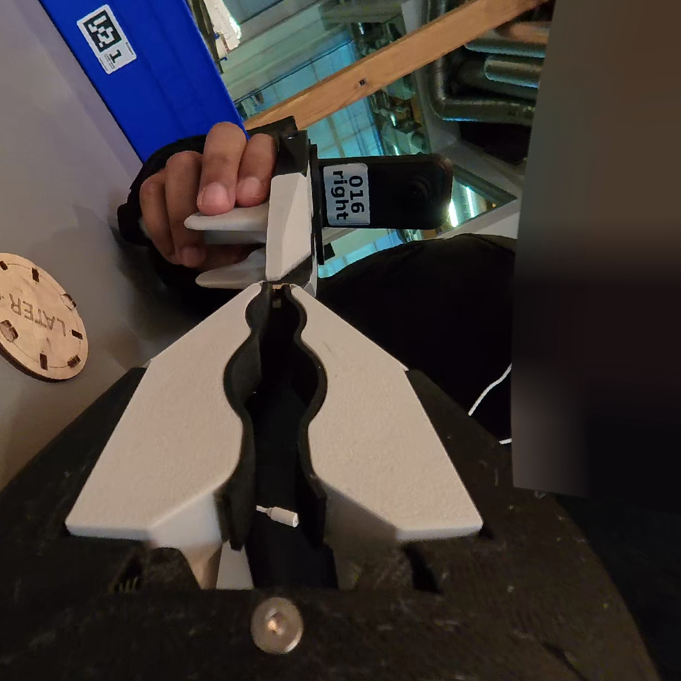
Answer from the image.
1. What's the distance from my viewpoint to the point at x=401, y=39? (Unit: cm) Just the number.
261.4
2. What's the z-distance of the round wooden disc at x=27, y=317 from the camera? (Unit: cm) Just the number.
14.5
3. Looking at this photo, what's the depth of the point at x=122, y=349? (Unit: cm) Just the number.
20.8
